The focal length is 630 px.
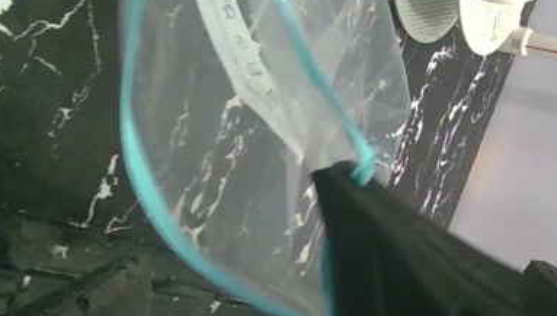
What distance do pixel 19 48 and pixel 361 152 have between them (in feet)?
0.570

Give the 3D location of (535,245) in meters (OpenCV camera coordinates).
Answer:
(0.361, 0.122, 0.842)

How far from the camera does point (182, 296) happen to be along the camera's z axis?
456 mm

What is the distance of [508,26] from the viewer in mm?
634

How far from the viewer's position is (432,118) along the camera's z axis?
0.708 meters

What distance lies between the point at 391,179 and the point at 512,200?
30.1cm

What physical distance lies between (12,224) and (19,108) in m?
0.062

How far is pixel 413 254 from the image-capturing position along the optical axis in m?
0.207

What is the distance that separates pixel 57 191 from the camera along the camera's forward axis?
13.64 inches

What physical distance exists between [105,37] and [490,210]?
27.12 inches

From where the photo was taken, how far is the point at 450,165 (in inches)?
31.42

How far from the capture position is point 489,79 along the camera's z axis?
82.1cm

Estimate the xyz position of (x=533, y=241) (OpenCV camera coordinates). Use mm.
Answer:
(358, 116, 845)

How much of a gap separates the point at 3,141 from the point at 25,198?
0.033 metres

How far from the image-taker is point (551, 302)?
4.76 inches

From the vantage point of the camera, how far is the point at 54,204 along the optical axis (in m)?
0.346

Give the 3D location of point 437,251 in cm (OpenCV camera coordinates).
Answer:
(5.5, 3.2, 21.0)
